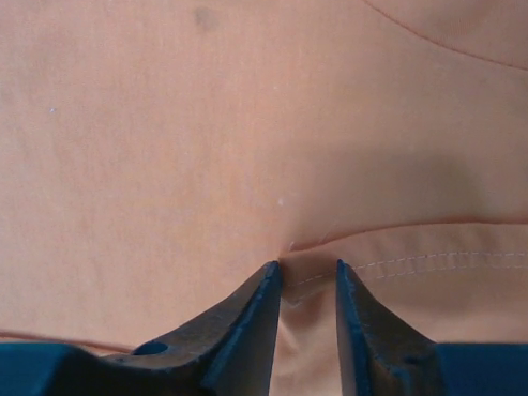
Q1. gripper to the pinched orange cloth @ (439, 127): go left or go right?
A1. right

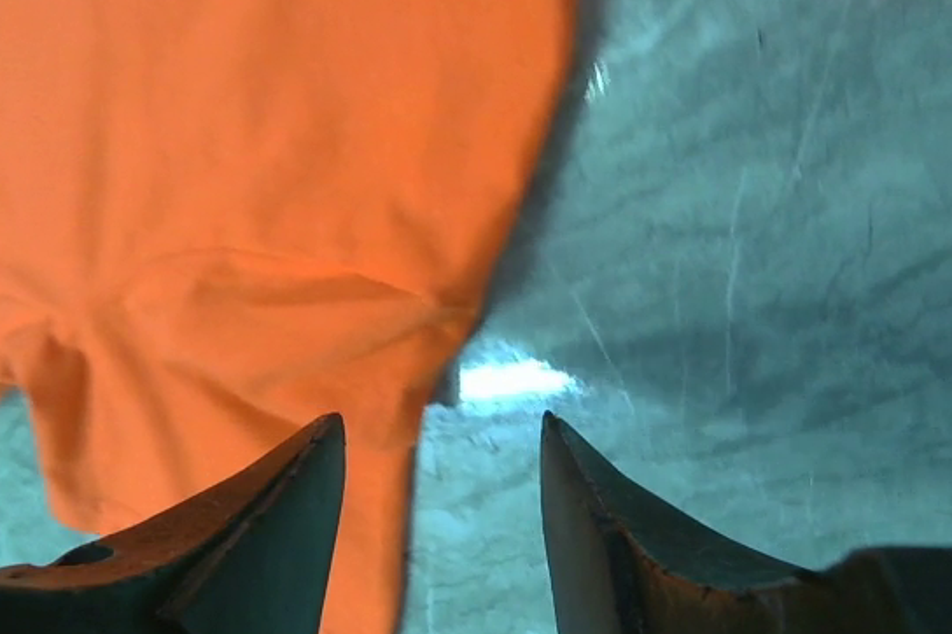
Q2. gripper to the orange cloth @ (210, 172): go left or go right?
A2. left

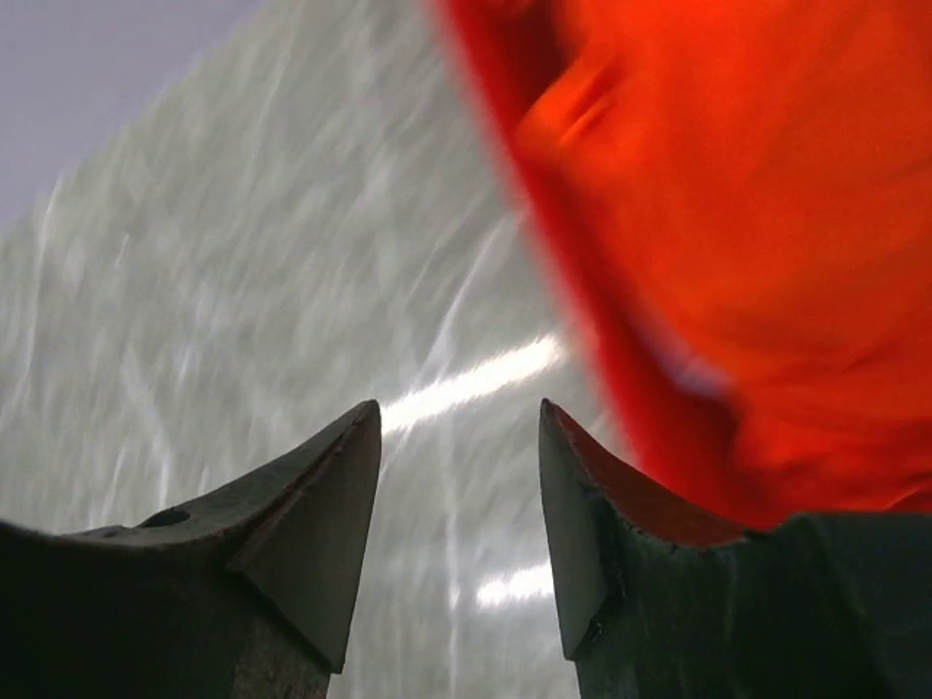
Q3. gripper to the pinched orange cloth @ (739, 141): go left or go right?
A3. right

